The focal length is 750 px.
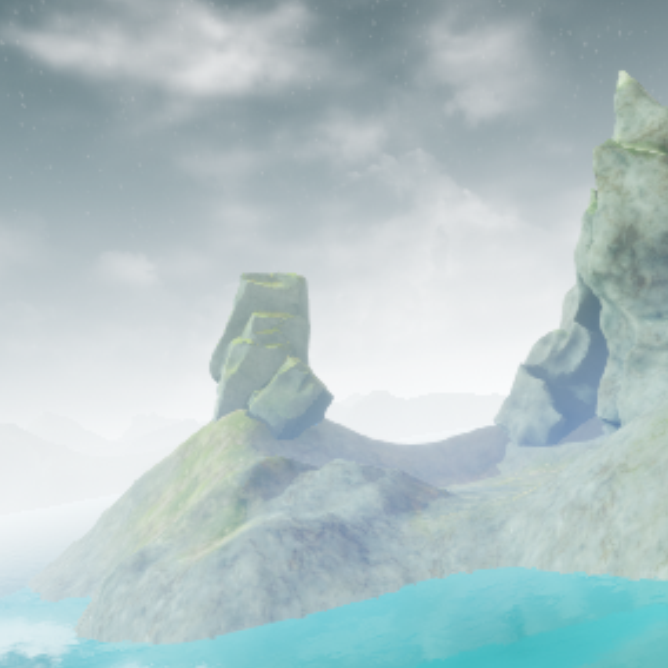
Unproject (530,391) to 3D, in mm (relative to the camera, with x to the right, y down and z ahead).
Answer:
(18885, 5559, 69226)

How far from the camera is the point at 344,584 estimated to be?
136 ft

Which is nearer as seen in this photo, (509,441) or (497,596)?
(497,596)

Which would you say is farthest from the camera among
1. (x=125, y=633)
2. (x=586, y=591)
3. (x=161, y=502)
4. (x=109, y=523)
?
(x=109, y=523)

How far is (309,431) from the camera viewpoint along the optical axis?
70671 mm

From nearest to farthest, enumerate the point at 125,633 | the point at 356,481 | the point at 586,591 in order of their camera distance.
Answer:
1. the point at 586,591
2. the point at 125,633
3. the point at 356,481

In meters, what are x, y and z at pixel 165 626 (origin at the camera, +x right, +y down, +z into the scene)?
(-8.49, 15.59, 41.42)

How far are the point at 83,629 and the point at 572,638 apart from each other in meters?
29.0

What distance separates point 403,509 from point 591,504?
14158 mm

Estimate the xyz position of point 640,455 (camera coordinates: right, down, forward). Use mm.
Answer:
(16902, 6685, 38659)

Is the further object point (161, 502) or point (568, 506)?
point (161, 502)

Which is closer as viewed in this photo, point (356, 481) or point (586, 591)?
point (586, 591)

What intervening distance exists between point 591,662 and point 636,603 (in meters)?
3.53

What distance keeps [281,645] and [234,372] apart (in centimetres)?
3785

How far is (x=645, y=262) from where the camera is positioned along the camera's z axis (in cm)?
5179

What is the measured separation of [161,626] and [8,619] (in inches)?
1062

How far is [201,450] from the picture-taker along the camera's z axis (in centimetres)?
6909

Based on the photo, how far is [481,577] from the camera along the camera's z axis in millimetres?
40921

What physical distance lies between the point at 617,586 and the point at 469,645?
7.74 metres

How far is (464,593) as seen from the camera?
4024 cm

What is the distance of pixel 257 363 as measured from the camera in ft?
243

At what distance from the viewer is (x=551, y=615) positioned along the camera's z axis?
35292 millimetres

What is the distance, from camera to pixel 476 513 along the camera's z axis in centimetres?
4582
